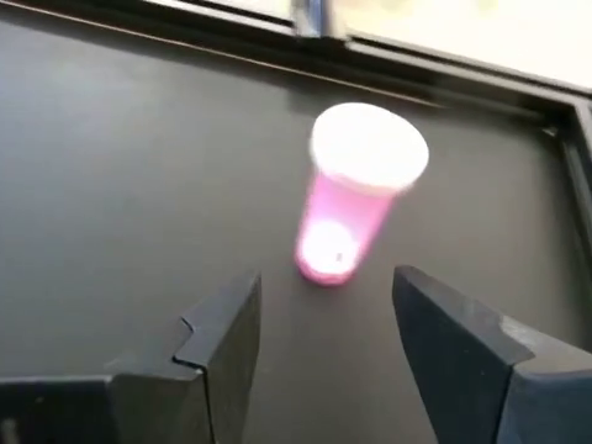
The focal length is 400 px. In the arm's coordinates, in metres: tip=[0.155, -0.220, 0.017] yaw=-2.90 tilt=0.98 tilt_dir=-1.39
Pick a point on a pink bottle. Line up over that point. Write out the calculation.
Pink bottle: at (352, 193)
Going straight down, the gripper lands at: (321, 328)
Gap right in the image ≈ -0.001 m
Gap up in the image ≈ 0.015 m
Image right, in the arm's axes = (cos(yaw), sin(yaw)) = (cos(-2.90), sin(-2.90)) = (-0.971, -0.239)
Image up, in the arm's axes = (-sin(yaw), cos(yaw)) = (0.239, -0.971)
Move = gap right · image right + gap up · image up = -0.001 · (-0.971, -0.239) + 0.015 · (0.239, -0.971) = (0.005, -0.014) m
New position = tip + move = (0.155, -0.220) + (0.005, -0.014) = (0.160, -0.234) m
Distance to move = √(0.005² + (-0.014)²) = 0.015 m
Lined up to begin with (within 0.02 m)? 0.015 < 0.02, so yes
